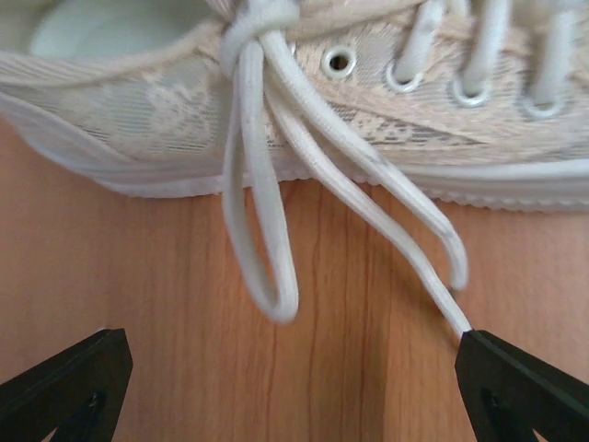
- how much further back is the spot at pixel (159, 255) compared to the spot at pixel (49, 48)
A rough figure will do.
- It's 5 centimetres farther away.
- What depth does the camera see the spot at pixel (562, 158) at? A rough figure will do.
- About 8 centimetres.
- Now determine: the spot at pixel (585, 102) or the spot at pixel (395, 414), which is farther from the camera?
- The farther one is the spot at pixel (395, 414).
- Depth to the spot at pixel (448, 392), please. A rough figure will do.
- Roughly 13 centimetres from the viewpoint.
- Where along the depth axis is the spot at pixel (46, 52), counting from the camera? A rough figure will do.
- Somewhere near 11 centimetres.
